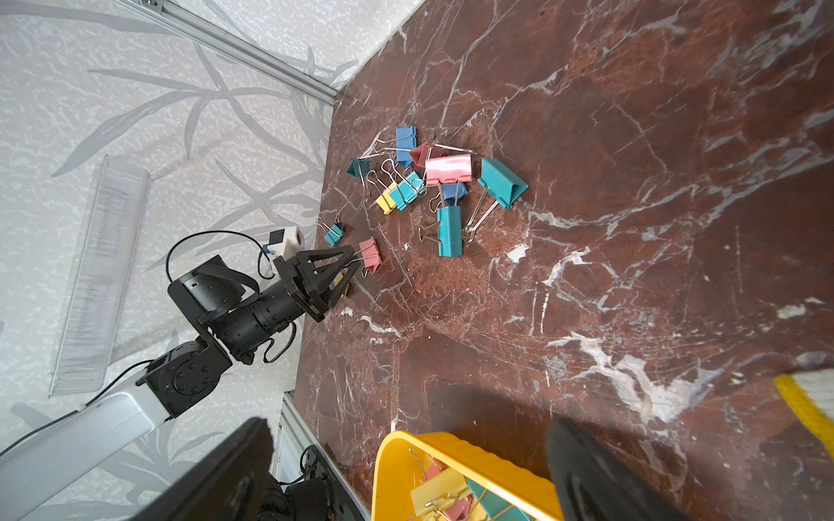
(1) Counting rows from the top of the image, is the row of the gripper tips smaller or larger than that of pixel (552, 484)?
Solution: smaller
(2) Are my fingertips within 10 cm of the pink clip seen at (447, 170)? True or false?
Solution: false
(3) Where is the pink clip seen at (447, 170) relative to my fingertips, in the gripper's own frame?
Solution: 4.2 cm right, then 2.8 cm up, then 26.8 cm forward
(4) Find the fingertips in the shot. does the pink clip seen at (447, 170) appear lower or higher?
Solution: higher
